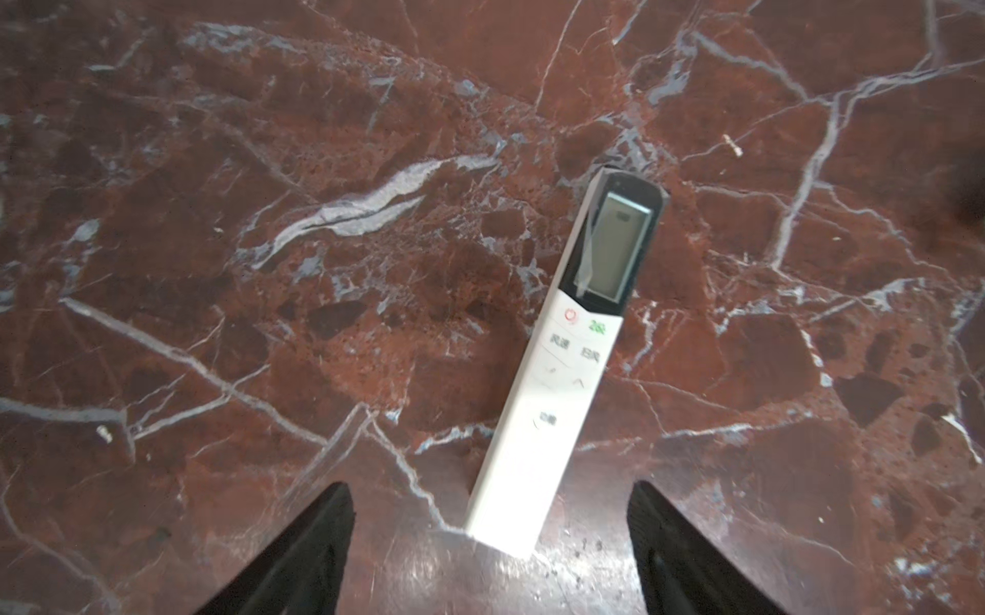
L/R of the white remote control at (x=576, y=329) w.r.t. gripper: right
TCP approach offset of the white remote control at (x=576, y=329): 59 millimeters
